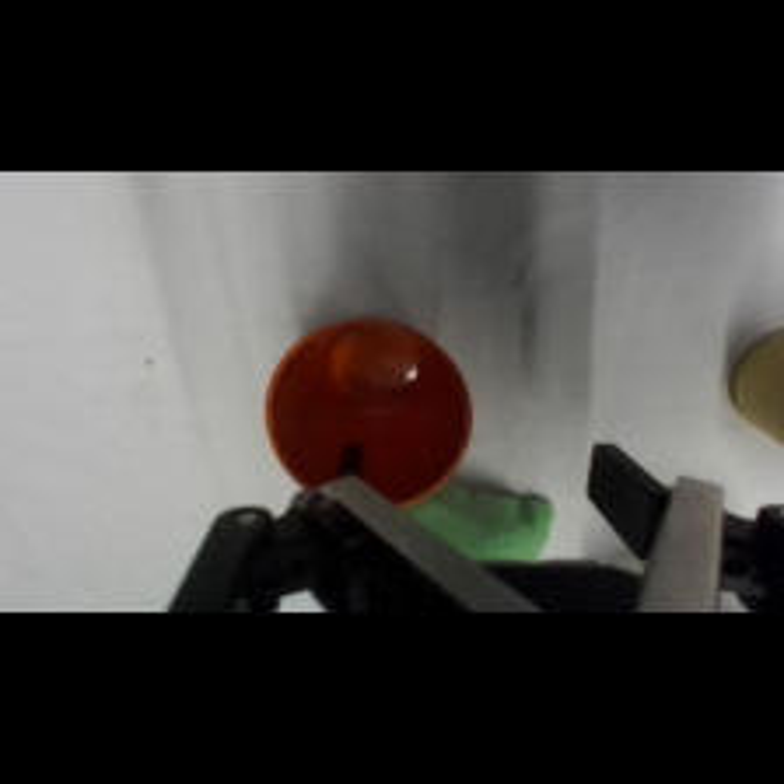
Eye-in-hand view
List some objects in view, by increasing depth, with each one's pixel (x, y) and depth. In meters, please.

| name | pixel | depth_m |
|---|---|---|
| green cloth | [474, 523] | 0.224 |
| orange bowl | [379, 397] | 0.238 |

